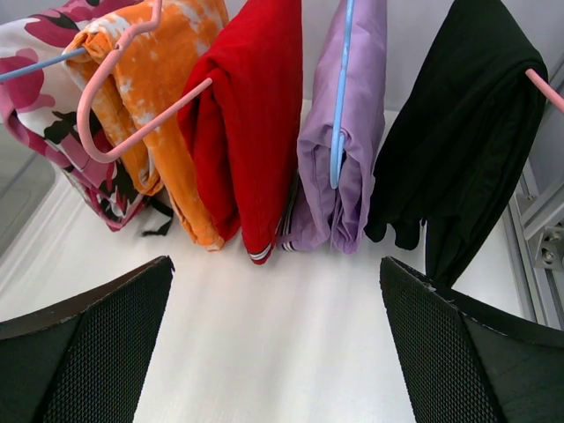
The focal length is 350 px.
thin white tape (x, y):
thin white tape not visible
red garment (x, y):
(250, 115)
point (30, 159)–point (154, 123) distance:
46 centimetres
